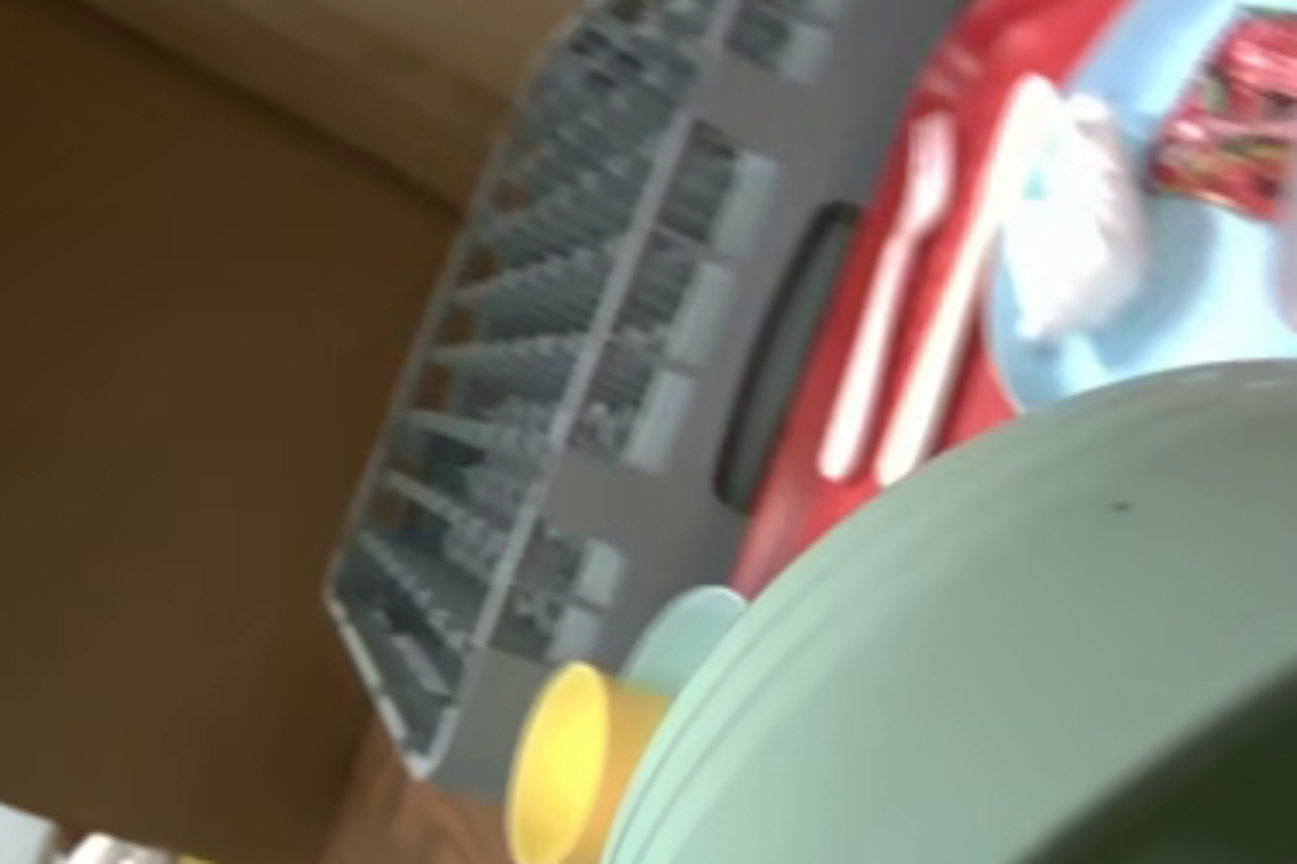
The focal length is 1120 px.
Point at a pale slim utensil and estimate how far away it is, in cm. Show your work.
Position in the image: (930, 184)
Opposite edges: (841, 479), (945, 115)
Size in pixels = sqrt((945 - 841)^2 + (479 - 115)^2) = 379 px
Real size ≈ 16.0 cm
Depth = focal length * real size / size in pixels = 1120 * 16.0 / 379 = 47.3 cm
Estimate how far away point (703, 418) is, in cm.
50.4
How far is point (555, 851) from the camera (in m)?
0.380
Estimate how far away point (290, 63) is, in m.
1.029
